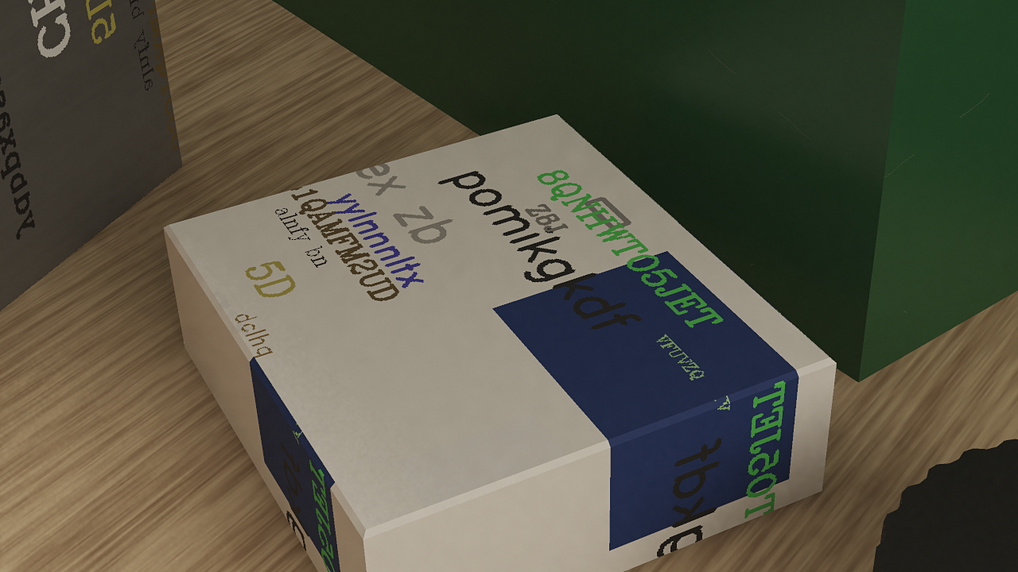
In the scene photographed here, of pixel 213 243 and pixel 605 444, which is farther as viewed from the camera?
pixel 213 243

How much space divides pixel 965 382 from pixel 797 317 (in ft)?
0.099

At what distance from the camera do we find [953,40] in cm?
25.0

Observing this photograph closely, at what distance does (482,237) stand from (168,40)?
5.99 inches

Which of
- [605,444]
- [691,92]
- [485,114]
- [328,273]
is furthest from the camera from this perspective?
[485,114]

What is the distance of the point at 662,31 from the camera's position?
286 mm

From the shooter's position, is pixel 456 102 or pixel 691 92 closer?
pixel 691 92

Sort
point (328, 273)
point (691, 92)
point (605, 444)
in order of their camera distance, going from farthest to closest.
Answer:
point (691, 92) > point (328, 273) > point (605, 444)

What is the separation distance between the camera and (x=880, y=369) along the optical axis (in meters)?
0.282

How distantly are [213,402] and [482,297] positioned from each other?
5.5cm

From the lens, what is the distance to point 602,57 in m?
0.304

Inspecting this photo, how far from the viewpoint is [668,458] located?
0.771ft

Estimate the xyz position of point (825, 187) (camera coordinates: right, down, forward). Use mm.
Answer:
(52, -16, 267)

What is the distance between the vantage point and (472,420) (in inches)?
9.14

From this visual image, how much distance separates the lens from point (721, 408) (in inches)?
9.24

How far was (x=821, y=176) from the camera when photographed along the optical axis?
267 mm

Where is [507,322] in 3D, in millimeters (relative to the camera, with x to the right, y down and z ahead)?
(0, 6, 251)

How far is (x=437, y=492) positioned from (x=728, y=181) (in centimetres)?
9.4

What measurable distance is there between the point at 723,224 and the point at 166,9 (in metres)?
0.175

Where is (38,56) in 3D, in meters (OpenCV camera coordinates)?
(-0.084, -0.041, 0.294)

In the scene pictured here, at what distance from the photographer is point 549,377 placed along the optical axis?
240mm

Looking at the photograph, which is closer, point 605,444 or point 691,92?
point 605,444
